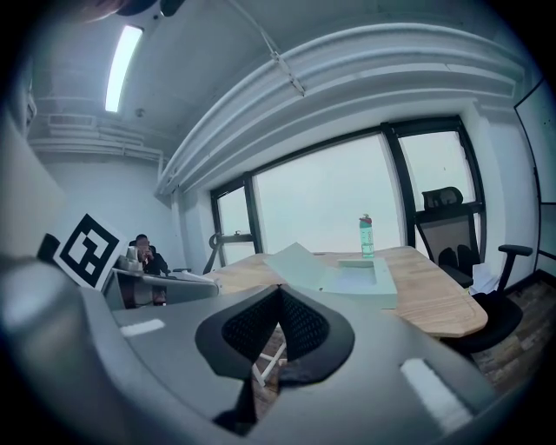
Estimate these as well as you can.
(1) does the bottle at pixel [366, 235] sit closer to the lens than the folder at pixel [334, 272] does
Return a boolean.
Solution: false
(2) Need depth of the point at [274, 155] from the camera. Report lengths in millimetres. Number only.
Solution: 1349
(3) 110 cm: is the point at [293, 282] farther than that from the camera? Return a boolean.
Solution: false
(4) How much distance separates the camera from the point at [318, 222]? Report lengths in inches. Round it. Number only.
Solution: 52
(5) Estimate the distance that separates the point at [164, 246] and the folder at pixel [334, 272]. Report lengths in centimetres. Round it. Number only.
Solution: 285
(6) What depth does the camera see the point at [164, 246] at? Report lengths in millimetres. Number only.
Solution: 1983
